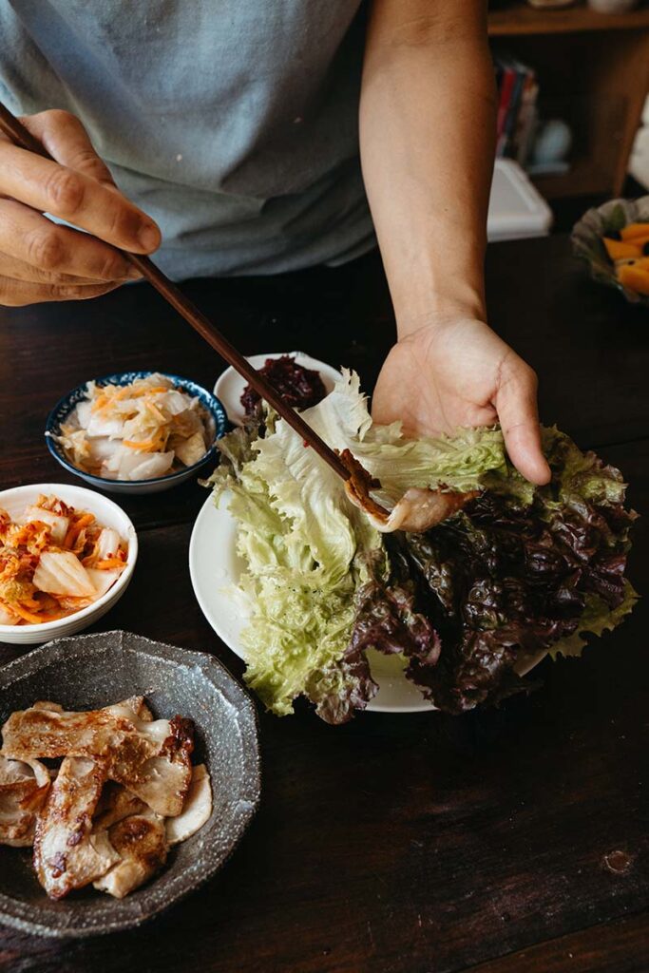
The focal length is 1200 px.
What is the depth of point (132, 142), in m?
0.82
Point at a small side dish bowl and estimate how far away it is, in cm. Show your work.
Position in the image: (136, 485)
Opposite edges: (45, 438), (228, 429)
Size in the image = sqrt((228 - 45)^2 + (438 - 429)^2) = 183 px
Actual size: about 12.0 cm
Distance from the camera = focal length * actual size / size in the image = 1200 * 12.0 / 183 = 78.7 cm
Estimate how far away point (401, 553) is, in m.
0.65
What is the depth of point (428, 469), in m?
0.69
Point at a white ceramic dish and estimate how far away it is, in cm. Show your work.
Position in the image: (234, 608)
Opposite edges: (190, 553), (435, 707)
Size in the image = sqrt((435 - 190)^2 + (707 - 553)^2) = 289 px
Actual size: about 15.8 cm
Distance from the camera = focal length * actual size / size in the image = 1200 * 15.8 / 289 = 65.6 cm
